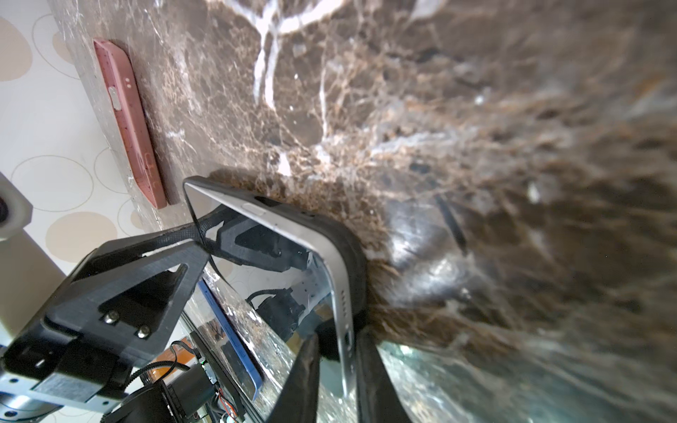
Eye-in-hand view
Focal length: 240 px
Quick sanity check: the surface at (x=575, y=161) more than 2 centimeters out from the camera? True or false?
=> true
